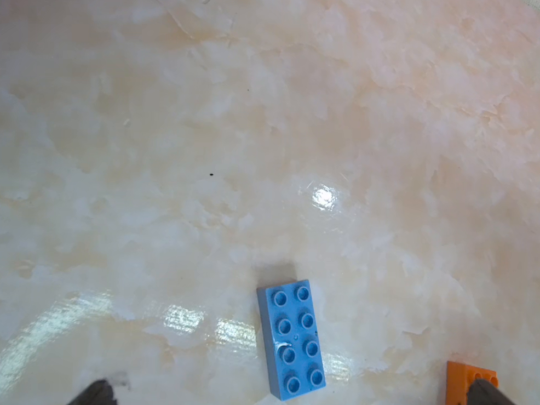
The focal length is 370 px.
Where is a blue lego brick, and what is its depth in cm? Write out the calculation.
Pixel: (290, 342)
Edge pixels: (264, 345), (318, 336)
Size in the image = √((318 − 264)² + (345 − 336)²) = 55 px
Physical size ≈ 3.5 cm
Depth = focal length × physical size ÷ size in the image = 370 × 3.5 ÷ 55 = 23.5 cm
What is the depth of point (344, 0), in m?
0.348
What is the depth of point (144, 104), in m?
0.252
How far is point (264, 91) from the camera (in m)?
0.291
